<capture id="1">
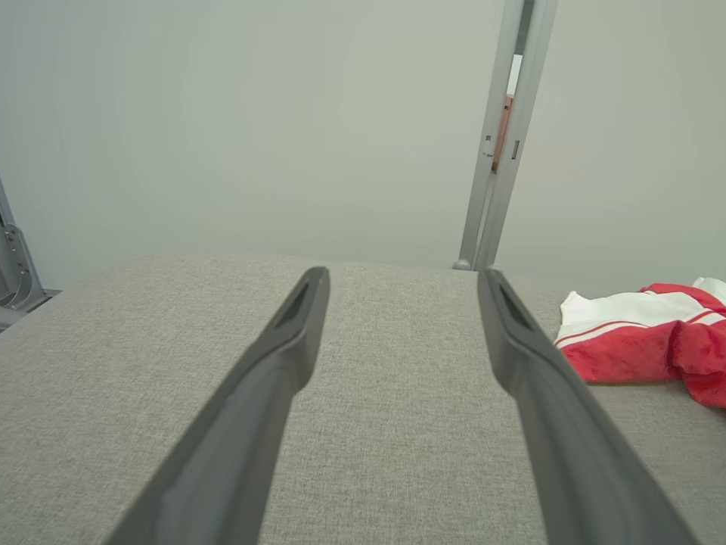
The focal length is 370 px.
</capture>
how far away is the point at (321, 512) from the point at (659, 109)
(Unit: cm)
Around 80 cm.

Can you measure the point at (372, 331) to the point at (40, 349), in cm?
Around 28 cm.

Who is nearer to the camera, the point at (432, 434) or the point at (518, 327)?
The point at (518, 327), I think.

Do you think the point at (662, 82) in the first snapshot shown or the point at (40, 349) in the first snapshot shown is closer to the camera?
The point at (40, 349) in the first snapshot shown is nearer.

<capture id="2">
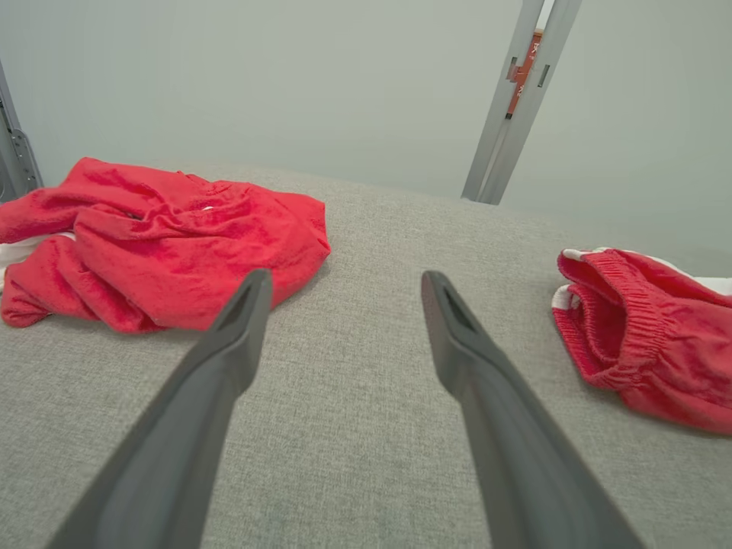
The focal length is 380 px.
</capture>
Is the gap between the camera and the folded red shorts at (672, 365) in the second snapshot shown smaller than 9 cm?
No.

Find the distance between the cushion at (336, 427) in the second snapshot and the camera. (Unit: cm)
Its depth is about 19 cm.

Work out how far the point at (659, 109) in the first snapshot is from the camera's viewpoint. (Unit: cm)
About 60 cm from the camera.

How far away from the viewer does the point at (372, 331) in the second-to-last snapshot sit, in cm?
Approximately 34 cm.

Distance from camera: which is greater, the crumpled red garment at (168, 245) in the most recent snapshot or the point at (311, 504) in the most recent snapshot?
I think the crumpled red garment at (168, 245) in the most recent snapshot.

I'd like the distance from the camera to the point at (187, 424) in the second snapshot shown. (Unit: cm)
I'd estimate 6 cm.

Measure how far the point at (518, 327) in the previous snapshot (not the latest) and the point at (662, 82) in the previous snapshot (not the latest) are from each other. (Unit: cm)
Around 78 cm.

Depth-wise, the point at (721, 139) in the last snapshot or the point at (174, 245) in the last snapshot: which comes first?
The point at (174, 245) in the last snapshot sits closer.

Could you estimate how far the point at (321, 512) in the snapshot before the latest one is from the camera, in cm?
Close to 21 cm.

